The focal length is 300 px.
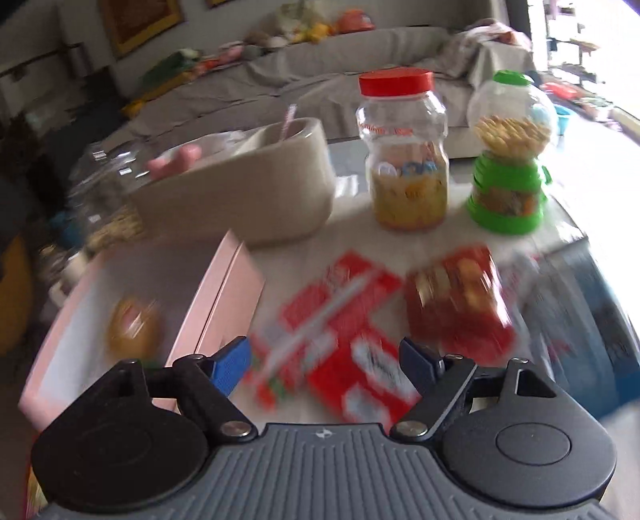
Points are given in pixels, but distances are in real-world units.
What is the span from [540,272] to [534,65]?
4.566ft

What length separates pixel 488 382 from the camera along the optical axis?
74 millimetres

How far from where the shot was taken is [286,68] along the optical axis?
59.92 inches

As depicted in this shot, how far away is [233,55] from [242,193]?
1.883 m

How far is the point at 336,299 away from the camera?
0.227 m

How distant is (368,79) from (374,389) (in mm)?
233

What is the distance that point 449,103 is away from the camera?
1.085 meters

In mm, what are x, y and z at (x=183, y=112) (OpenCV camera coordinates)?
(-987, -1104, 1705)

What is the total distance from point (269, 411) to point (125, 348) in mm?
135

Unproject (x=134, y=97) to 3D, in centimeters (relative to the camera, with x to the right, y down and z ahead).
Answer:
(-158.5, -144.2, 179.3)

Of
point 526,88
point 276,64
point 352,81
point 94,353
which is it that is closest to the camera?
point 526,88

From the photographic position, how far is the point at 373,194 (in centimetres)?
28.3

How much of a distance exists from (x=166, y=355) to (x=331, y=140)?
1233 mm

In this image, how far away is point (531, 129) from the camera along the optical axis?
18.4cm

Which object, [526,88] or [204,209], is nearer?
[526,88]

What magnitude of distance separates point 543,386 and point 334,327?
158mm

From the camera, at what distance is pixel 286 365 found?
20.0 cm

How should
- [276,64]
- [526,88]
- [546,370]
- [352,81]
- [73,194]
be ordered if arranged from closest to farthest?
[546,370]
[526,88]
[73,194]
[352,81]
[276,64]

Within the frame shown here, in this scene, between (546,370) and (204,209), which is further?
(204,209)

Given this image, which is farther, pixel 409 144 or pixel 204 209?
pixel 204 209

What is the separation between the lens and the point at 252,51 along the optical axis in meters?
1.455

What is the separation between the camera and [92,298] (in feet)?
0.820

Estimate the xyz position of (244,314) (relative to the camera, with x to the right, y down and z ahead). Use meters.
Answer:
(-0.065, 0.036, 0.235)
